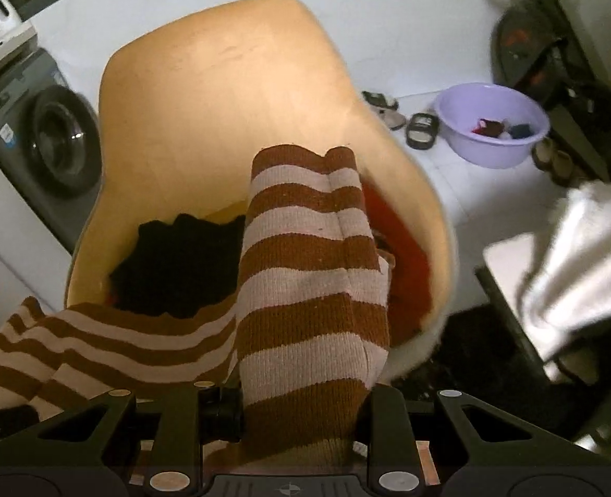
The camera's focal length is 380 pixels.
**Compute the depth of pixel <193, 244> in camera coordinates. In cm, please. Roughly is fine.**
about 58 centimeters

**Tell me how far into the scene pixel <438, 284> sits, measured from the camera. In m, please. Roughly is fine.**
about 0.45 meters

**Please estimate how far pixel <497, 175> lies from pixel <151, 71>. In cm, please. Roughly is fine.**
about 114 centimeters

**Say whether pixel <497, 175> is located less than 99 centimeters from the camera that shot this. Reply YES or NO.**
NO

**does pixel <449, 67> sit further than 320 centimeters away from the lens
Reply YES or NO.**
NO

